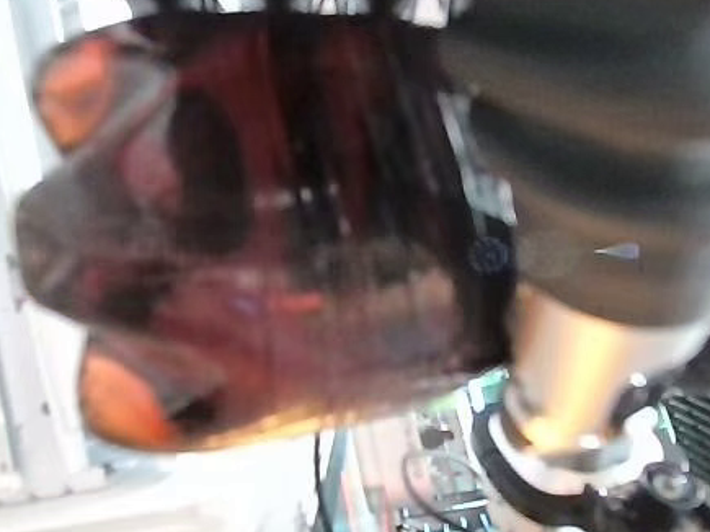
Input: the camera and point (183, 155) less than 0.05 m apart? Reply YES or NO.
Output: NO.
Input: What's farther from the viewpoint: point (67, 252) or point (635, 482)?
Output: Point (635, 482).
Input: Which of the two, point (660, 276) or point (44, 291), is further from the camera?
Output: Point (44, 291).
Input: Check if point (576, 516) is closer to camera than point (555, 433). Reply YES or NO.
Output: NO.
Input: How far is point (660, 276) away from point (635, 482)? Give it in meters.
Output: ~0.173 m.
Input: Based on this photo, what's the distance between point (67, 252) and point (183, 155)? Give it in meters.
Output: ~0.026 m.
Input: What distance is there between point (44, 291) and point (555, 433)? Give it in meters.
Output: ~0.126 m.
